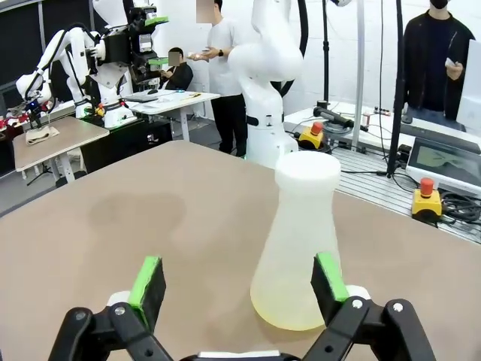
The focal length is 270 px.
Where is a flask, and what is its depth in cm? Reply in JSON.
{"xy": [308, 176], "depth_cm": 18.6}
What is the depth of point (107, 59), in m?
0.402
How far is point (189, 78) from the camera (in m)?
3.621
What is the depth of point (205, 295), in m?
0.303
